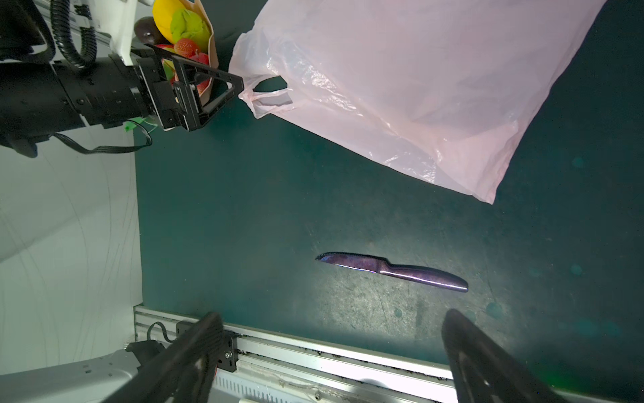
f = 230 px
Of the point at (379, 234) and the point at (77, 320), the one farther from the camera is the point at (77, 320).
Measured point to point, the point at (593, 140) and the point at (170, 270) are 78.8 cm apart.
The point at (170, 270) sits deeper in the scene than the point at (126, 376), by 24.5 cm.
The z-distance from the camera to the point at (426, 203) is 29.6 cm.
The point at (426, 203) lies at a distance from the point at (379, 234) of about 7.5 cm.
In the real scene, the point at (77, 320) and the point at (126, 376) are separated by 41.0 cm, point to point.
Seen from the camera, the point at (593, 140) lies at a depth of 22.5 cm.
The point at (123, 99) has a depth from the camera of 24.4 cm.
